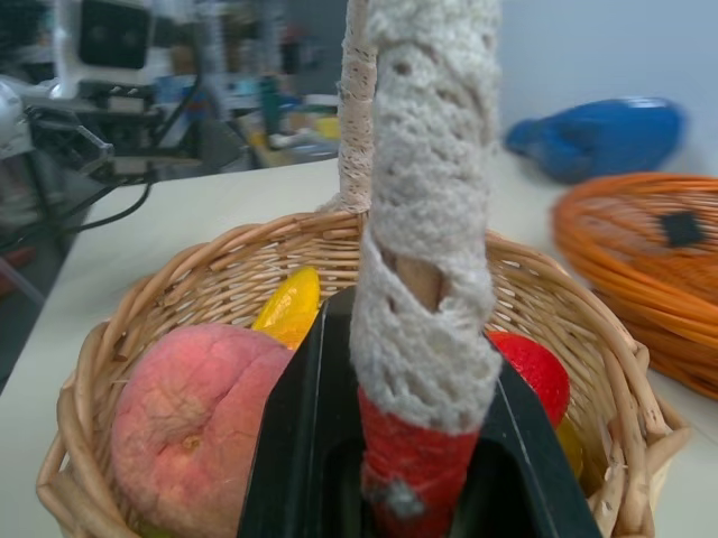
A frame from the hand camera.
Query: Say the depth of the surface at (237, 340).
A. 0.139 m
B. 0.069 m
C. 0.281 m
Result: A. 0.139 m
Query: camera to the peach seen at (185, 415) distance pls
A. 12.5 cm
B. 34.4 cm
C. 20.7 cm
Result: A. 12.5 cm
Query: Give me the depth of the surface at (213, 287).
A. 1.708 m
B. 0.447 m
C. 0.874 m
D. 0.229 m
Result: D. 0.229 m
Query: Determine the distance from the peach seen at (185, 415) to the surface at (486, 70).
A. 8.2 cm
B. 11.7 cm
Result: B. 11.7 cm
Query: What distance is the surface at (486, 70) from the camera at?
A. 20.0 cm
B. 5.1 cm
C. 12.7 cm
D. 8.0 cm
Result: B. 5.1 cm
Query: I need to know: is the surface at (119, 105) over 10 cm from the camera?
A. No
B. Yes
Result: B. Yes
